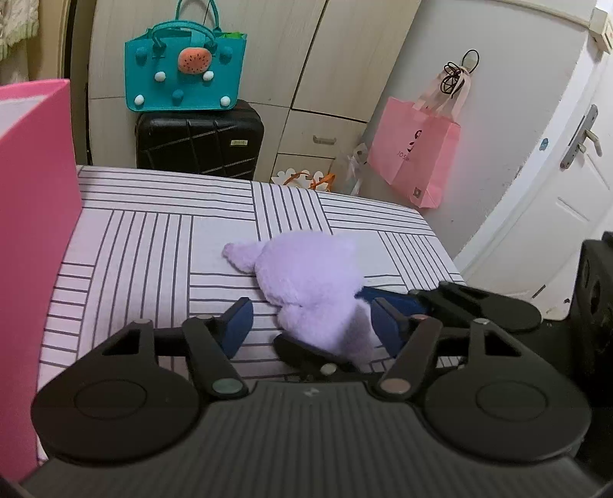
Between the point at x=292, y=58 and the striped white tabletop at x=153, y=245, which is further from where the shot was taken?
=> The point at x=292, y=58
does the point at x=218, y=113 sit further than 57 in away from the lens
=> No
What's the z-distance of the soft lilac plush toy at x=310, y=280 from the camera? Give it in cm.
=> Roughly 17.0 cm
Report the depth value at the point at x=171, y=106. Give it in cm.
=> Roughly 60.3 cm
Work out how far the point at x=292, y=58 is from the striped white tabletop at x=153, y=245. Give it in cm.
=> Roughly 83.8 cm
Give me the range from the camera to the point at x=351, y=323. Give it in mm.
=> Roughly 160 mm
